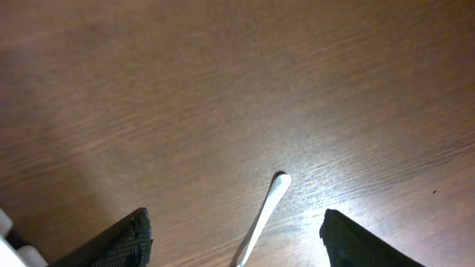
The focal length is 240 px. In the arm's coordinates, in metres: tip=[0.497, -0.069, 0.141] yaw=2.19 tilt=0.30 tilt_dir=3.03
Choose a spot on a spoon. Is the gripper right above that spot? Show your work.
Spoon: pixel (280, 182)
Spot straight below the gripper: (205, 138)
Error right in the picture ≈ 0.080 m
Error up in the picture ≈ -0.052 m
Picture right, in the arm's axes = (cos(yaw), sin(yaw)) = (cos(2.19), sin(2.19)) = (-0.580, 0.814)
Picture up, in the arm's axes = (-sin(yaw), cos(yaw)) = (-0.814, -0.580)
Move = error right * picture right + error up * picture up = 0.080 * (-0.580, 0.814) + (-0.052) * (-0.814, -0.580) = (-0.004, 0.095) m
New position = tip + move = (0.497, -0.069) + (-0.004, 0.095) = (0.493, 0.026) m
Distance to move = sqrt((-0.004)^2 + 0.095^2) = 0.095 m
Lined up (within 0.02 m)? 0.095 >= 0.02, so no
